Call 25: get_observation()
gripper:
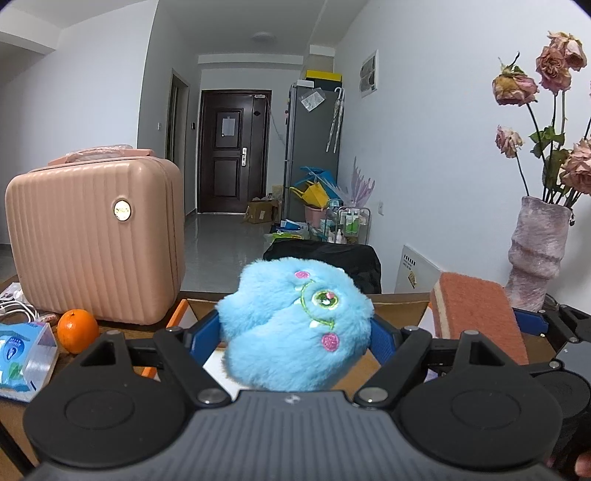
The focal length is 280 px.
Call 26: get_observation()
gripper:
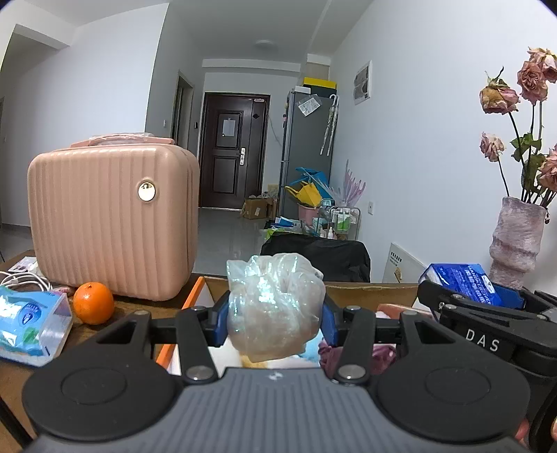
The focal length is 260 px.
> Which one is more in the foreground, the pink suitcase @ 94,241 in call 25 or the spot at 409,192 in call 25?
the pink suitcase @ 94,241 in call 25
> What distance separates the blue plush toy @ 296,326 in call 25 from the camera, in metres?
~0.12 meters
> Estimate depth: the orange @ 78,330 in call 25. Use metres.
~0.25 meters
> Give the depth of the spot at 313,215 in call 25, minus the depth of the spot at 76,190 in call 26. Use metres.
2.27 meters
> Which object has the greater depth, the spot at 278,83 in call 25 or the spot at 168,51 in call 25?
the spot at 278,83 in call 25
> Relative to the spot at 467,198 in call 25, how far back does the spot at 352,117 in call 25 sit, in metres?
~1.37 meters
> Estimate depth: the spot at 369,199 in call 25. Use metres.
~1.94 meters
